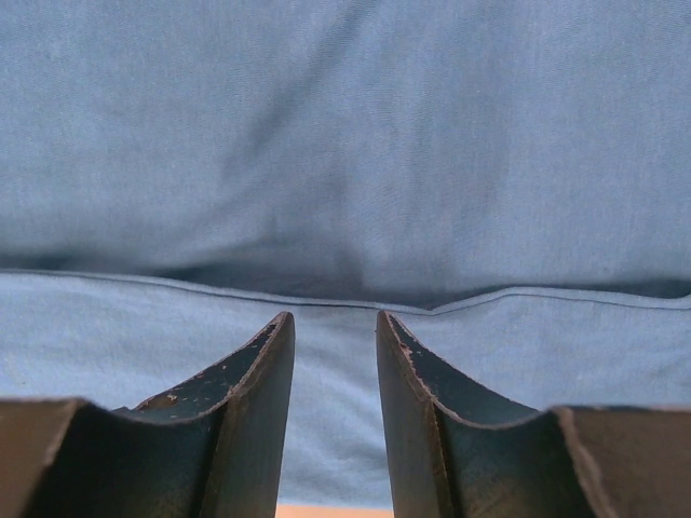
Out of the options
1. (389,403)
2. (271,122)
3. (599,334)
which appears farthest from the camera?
(599,334)

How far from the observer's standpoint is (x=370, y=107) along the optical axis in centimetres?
15.8

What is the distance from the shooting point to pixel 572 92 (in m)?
0.16

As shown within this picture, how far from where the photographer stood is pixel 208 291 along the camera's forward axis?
0.17 meters

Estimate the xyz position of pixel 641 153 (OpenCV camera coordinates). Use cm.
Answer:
(11.7, -4.3, 16.4)

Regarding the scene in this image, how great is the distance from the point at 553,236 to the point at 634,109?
0.182 feet

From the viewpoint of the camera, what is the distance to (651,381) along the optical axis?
190mm

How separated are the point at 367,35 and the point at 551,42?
67mm

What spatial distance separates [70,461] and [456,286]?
0.16 metres

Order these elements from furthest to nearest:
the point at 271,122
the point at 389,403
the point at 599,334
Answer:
the point at 599,334
the point at 271,122
the point at 389,403

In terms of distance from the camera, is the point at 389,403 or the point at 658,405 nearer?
the point at 389,403

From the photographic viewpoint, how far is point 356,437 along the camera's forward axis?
0.649ft

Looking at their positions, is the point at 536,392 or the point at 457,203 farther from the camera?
the point at 536,392

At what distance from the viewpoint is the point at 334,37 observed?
15.1 cm

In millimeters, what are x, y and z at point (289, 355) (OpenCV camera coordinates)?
(-17, 28, 130)

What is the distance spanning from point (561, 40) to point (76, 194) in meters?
0.19

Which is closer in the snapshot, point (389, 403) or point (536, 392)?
point (389, 403)

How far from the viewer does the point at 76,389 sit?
18.7cm

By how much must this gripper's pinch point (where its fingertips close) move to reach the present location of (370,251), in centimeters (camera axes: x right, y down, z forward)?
(1.4, -2.4, 2.5)

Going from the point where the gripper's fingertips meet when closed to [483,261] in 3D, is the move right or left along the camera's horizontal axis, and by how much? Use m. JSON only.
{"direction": "right", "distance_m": 0.061}

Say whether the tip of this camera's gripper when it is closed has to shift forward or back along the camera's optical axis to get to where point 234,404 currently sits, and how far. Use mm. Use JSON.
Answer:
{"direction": "back", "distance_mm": 76}

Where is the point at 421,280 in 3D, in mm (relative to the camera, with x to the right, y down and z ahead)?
(32, 7, 178)

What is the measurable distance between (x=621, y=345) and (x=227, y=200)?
17.8cm

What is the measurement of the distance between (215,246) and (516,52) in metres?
0.14

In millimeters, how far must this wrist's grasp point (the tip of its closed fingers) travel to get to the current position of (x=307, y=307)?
32

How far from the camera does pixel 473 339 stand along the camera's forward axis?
184 millimetres

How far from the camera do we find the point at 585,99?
159 mm
